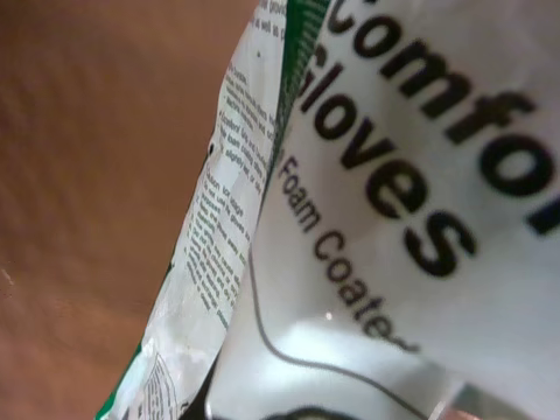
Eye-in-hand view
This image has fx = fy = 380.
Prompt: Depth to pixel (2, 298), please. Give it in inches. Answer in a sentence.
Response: In camera coordinates, pixel (2, 298) has a depth of 12.4 in.

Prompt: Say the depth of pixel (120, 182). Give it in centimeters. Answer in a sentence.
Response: The estimated depth of pixel (120, 182) from the camera is 37.1 cm.

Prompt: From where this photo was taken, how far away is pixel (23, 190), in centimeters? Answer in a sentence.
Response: The range from the camera to pixel (23, 190) is 34.1 cm.

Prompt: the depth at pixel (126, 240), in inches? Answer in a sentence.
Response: The distance between the lens and pixel (126, 240) is 14.1 in.

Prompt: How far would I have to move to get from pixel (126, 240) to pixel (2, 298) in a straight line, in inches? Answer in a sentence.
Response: The direct distance between pixel (126, 240) and pixel (2, 298) works out to 4.4 in.

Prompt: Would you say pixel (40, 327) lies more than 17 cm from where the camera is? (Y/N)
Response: Y.

